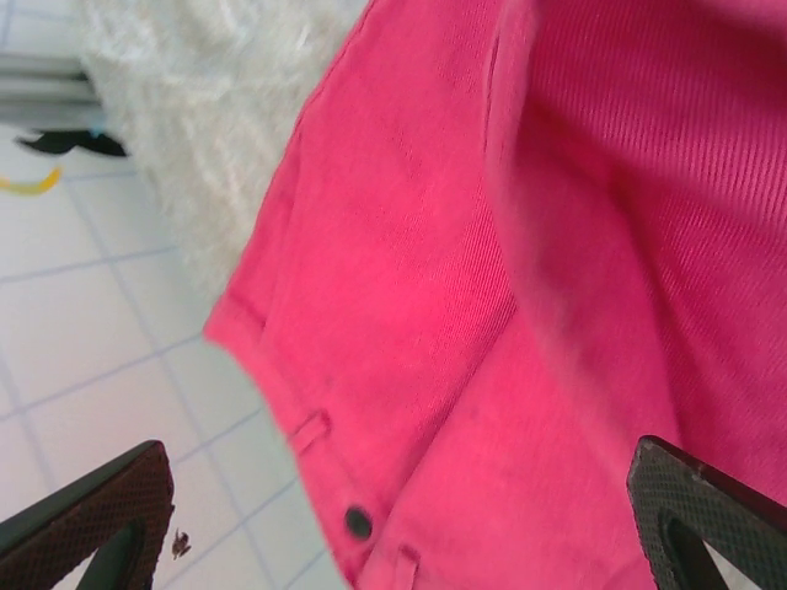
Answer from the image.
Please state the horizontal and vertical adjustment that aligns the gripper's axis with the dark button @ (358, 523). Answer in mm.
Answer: left: 24, then down: 194
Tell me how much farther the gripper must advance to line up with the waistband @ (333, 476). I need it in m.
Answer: 0.161
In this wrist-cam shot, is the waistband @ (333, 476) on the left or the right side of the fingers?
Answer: left
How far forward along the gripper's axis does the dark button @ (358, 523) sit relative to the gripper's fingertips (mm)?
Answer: 140
